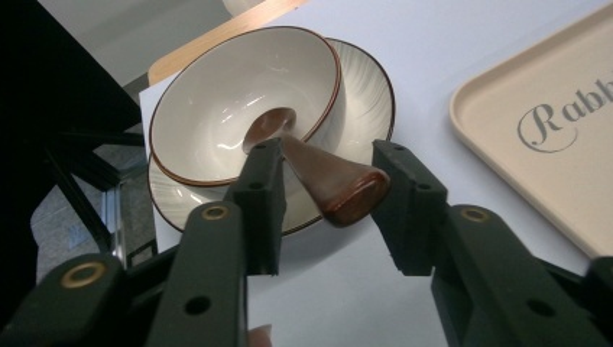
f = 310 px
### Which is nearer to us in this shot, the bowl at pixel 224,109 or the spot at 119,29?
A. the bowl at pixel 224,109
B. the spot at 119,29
A. the bowl at pixel 224,109

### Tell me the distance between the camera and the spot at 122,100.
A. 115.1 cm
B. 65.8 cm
A. 115.1 cm

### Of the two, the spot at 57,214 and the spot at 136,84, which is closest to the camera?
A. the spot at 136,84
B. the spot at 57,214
B. the spot at 57,214

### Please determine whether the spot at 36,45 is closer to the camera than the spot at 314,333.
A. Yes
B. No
B. No

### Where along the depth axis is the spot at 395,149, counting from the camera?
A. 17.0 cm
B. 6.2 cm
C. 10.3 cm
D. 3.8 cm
C. 10.3 cm

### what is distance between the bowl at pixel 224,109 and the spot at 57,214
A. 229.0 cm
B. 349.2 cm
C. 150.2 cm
C. 150.2 cm

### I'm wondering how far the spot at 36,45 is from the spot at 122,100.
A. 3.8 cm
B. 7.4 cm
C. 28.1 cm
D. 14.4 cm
C. 28.1 cm

